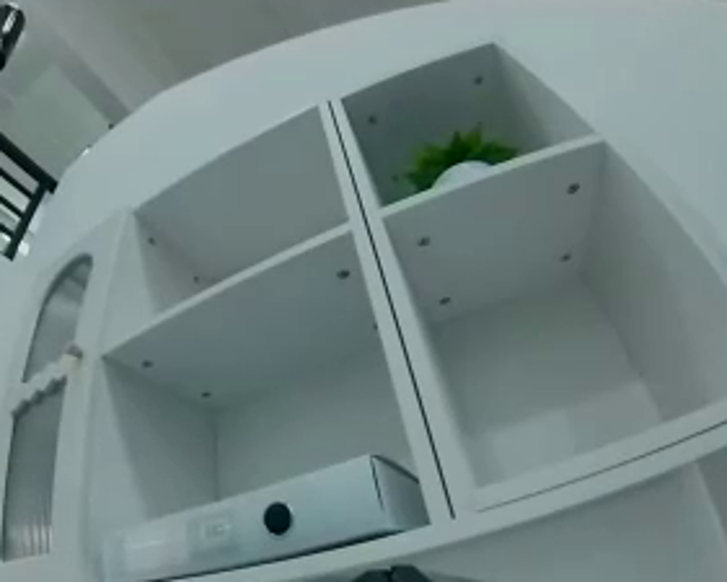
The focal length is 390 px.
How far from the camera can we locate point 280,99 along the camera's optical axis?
4.252 ft

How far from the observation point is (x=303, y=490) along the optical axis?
28.2cm

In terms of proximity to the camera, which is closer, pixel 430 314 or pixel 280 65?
pixel 430 314

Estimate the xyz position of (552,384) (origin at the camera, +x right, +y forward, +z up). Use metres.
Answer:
(0.255, 0.479, -0.118)

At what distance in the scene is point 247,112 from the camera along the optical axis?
4.407ft

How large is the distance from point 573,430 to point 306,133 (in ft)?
2.002

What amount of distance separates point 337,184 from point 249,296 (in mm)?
344

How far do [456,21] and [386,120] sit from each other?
0.885 m

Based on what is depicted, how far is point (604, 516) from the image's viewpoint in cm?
35.5

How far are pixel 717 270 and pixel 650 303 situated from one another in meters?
0.130

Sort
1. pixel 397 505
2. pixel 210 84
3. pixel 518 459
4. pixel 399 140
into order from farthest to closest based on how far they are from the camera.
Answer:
pixel 210 84
pixel 399 140
pixel 518 459
pixel 397 505

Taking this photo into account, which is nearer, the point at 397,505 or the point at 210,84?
the point at 397,505

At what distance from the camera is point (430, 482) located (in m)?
0.253

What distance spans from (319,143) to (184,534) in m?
0.609

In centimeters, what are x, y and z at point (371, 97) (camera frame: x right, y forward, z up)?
(1.0, 61.9, 31.1)

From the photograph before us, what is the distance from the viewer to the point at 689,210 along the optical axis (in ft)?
0.990

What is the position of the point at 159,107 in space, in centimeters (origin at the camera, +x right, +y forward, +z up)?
(-105.3, 192.3, 98.7)

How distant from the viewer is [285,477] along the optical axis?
1.780 ft

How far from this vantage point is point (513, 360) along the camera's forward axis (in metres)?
0.520

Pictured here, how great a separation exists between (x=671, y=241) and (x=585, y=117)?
181 mm

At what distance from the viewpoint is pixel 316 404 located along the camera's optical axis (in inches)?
23.44

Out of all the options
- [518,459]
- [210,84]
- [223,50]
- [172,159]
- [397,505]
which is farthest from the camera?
[223,50]

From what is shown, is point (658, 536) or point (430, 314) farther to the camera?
point (430, 314)
